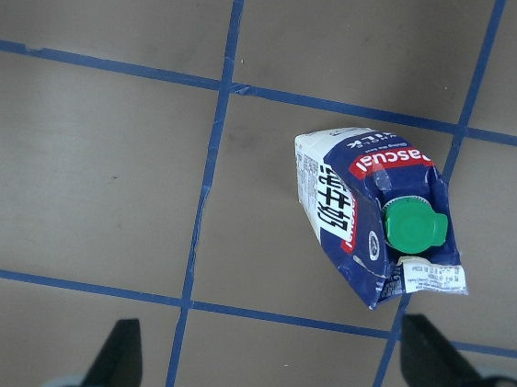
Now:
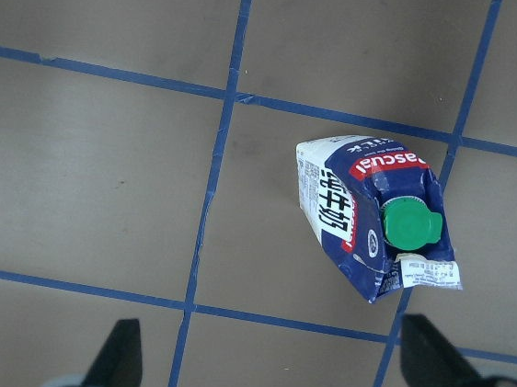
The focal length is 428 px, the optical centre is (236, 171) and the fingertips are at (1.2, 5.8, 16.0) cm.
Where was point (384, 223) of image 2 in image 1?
[386, 225]
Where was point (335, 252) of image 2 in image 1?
[334, 252]
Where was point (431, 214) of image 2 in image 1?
[436, 215]
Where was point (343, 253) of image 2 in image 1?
[343, 253]
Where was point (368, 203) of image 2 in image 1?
[369, 204]
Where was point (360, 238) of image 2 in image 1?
[360, 239]
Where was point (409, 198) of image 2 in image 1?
[413, 198]
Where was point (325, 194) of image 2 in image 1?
[324, 191]
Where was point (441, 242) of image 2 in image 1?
[446, 244]
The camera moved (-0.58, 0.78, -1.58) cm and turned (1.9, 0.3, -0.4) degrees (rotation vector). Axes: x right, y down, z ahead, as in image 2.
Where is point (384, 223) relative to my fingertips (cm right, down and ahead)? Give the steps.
Match in image 1: (386, 225)
Lens distortion: small
With the camera's turn undone = (386, 225) rotated by (-1.9, -0.3, 0.4) degrees = (384, 240)
Disparity in y = 240 - 223 = 17 px
Pixels from centre = 240 - 171 = 69 px
Depth = (focal length · move down - pixels from centre · move ahead) / disparity = (428 · 0.78 - 69 · (-1.58)) / 17 = (333.84 - (-109.02)) / 17 = 442.86 / 17 = 26.1 cm
Right of the camera = (x - centre x) · depth / focal length = (384 - 236) · 26.1 / 428 = 9.0 cm
Down from the camera = (y - centre y) · depth / focal length = (223 - 171) · 26.1 / 428 = 3.2 cm
Offset = (right, down, depth) - fingertips = (9.0, 3.2, 26.1) - (1.2, 5.8, 16.0) = (7.8, -2.6, 10.1) cm
If I closed now, would that point be between the fingertips? no
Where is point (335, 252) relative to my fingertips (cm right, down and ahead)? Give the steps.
Match in image 1: (334, 252)
Lens distortion: small
With the camera's turn undone = (334, 252) rotated by (-1.9, -0.3, 0.4) degrees = (332, 267)
Disparity in y = 267 - 252 = 15 px
Pixels from centre = 267 - 171 = 96 px
Depth = (focal length · move down - pixels from centre · move ahead) / disparity = (428 · 0.78 - 96 · (-1.58)) / 15 = (333.84 - (-151.68)) / 15 = 485.52 / 15 = 32.4 cm
Right of the camera = (x - centre x) · depth / focal length = (335 - 236) · 32.4 / 428 = 7.5 cm
Down from the camera = (y - centre y) · depth / focal length = (252 - 171) · 32.4 / 428 = 6.1 cm
Offset = (right, down, depth) - fingertips = (7.5, 6.1, 32.4) - (1.2, 5.8, 16.0) = (6.3, 0.3, 16.4) cm
If I closed now, would that point be between the fingertips? no
